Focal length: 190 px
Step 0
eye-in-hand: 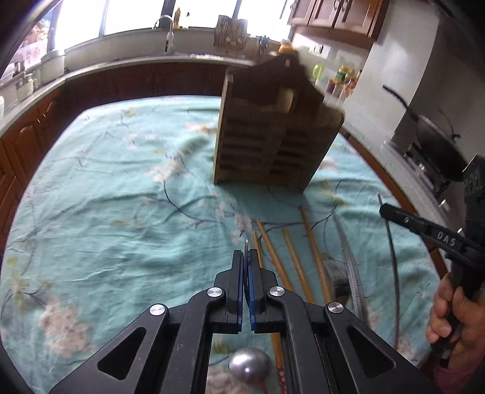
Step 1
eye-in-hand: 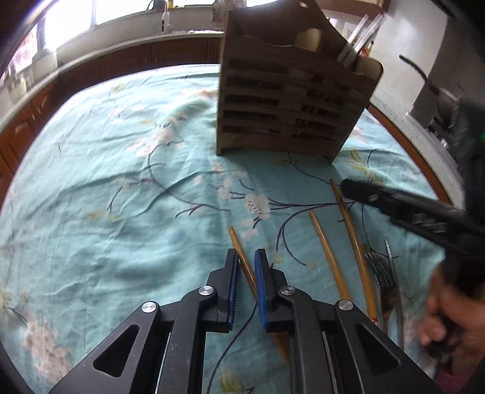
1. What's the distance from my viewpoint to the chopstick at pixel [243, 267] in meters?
0.140
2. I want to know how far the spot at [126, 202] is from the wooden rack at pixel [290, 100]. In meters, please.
0.179
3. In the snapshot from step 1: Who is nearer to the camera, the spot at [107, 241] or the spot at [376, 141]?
spot at [107, 241]
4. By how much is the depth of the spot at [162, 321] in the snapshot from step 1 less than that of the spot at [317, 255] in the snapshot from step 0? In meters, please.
0.180
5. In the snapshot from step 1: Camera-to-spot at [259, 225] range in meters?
0.163
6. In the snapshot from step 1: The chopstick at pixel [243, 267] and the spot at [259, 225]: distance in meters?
0.040
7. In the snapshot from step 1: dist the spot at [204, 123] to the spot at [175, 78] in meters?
0.187
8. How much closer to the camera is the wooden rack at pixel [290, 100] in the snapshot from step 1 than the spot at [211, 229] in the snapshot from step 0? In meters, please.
0.075
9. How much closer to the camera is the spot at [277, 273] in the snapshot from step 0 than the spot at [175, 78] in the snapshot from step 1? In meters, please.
0.087
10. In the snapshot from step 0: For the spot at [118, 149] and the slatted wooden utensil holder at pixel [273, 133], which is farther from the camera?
spot at [118, 149]
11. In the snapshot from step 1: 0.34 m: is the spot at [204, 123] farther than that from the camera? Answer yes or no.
no
